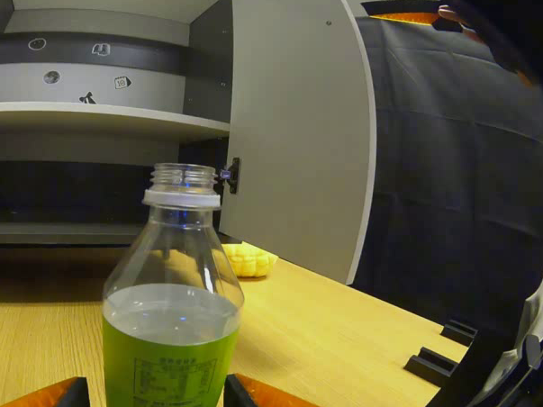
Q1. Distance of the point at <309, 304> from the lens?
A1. 509 mm

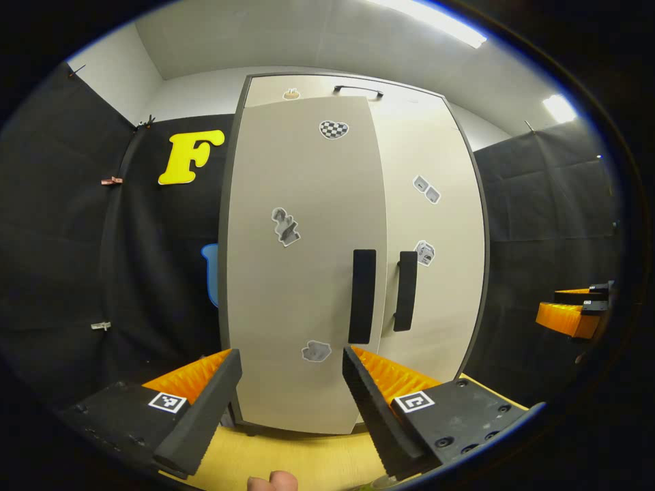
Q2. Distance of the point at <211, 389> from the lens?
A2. 76 mm

